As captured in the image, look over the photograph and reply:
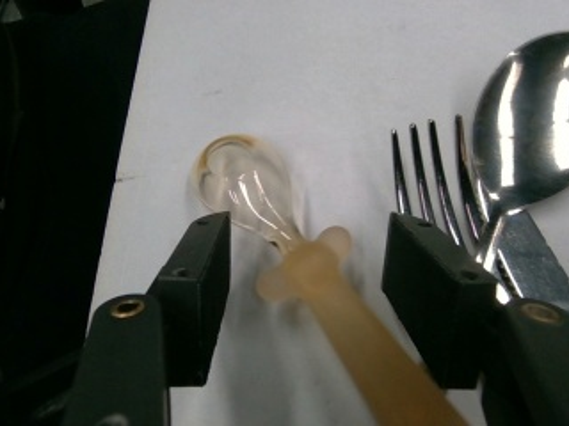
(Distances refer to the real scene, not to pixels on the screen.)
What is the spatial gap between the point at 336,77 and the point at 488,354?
105 millimetres

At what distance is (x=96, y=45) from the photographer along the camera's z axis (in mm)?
205

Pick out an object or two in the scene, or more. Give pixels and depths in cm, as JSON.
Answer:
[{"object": "translucent amber plastic spoon", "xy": [312, 284], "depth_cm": 8.8}, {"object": "metal fork", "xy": [422, 176], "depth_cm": 12.2}, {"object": "metal spoon", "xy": [552, 114], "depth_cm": 11.7}]

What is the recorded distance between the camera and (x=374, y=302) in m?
0.093

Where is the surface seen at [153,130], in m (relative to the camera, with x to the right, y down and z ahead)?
(-0.046, -0.029, 0.133)

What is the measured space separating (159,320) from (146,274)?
5.7 centimetres

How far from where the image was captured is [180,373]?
70 millimetres

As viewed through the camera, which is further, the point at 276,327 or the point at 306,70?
the point at 306,70

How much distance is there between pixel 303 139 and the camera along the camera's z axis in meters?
0.130

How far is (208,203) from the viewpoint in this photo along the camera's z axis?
0.104m

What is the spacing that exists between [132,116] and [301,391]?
4.17 inches

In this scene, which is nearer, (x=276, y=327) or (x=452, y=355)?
(x=452, y=355)

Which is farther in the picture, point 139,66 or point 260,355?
point 139,66

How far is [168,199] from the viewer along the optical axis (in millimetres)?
122

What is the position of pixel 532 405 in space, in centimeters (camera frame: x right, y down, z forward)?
(3.2, 2.5, 5.0)

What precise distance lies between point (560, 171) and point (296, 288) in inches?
3.41

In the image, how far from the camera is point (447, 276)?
69 mm

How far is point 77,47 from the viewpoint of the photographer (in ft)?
0.673
